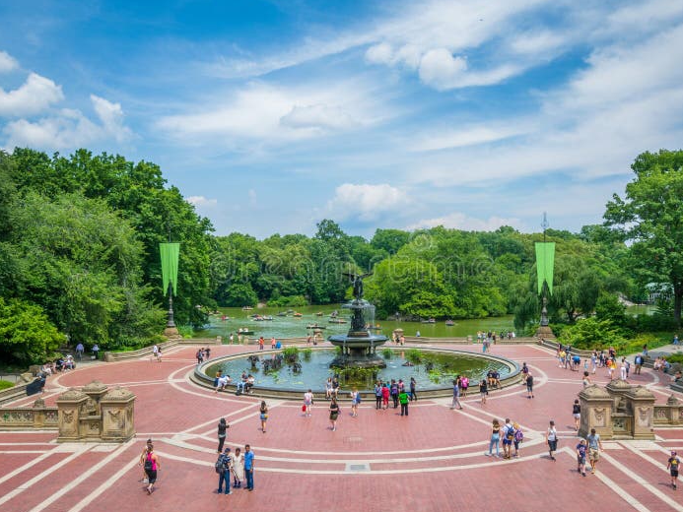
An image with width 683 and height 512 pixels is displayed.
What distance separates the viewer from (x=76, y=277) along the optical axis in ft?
119

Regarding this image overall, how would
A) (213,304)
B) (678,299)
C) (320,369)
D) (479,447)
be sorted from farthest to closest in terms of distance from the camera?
1. (213,304)
2. (678,299)
3. (320,369)
4. (479,447)

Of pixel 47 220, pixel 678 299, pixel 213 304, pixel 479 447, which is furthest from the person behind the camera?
pixel 213 304

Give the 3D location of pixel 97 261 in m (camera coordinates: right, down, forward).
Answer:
(-18.07, 0.41, 40.14)

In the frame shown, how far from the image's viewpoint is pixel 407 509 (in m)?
13.1

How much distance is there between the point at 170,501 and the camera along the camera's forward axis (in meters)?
13.7

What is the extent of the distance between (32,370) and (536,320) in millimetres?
46218

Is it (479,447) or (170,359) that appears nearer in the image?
(479,447)

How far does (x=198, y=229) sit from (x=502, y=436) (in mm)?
45781

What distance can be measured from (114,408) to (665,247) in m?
44.4

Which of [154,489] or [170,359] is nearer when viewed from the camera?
[154,489]

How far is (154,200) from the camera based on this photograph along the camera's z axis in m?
50.2

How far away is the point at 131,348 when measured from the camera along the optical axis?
41.3 metres

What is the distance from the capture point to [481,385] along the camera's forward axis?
24447mm

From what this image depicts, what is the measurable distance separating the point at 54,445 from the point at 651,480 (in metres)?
18.6

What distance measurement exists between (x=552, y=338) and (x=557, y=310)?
9635 mm

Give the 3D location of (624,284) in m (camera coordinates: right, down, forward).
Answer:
(28.25, 2.81, 52.42)

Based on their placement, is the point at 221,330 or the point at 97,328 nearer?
the point at 97,328

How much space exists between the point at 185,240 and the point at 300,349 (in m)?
19.1

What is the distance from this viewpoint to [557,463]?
53.3 feet

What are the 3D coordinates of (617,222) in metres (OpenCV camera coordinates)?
(26.85, -3.30, 51.08)

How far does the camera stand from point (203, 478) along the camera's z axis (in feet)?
50.6

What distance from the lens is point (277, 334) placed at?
209 ft
